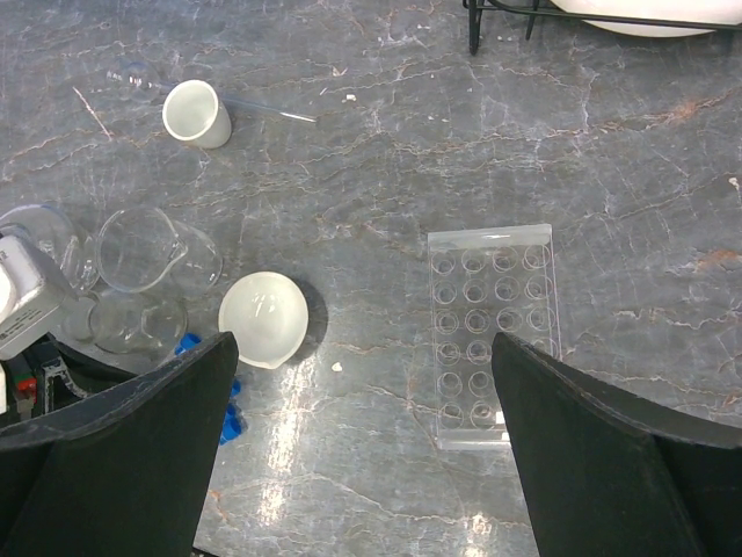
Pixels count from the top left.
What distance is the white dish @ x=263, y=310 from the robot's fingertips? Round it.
19 cm from the fingertips.
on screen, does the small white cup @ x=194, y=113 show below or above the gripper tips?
In the photo, the small white cup @ x=194, y=113 is above the gripper tips.
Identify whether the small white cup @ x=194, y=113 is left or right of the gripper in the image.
It's left for the small white cup @ x=194, y=113.
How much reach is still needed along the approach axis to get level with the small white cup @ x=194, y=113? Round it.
24 cm.
